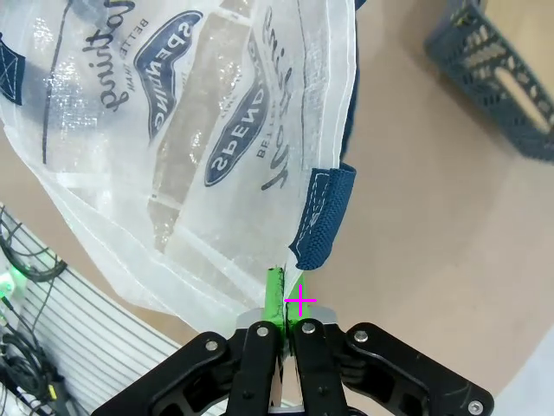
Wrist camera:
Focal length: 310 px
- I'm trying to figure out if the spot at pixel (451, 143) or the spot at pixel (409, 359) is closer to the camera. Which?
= spot at pixel (409, 359)
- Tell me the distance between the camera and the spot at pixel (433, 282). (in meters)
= 0.379
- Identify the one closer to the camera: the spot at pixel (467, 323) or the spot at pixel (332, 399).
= spot at pixel (332, 399)
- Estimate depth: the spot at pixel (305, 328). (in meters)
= 0.104
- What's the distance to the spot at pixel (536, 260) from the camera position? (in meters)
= 0.377
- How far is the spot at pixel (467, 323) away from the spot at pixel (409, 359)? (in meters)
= 0.409
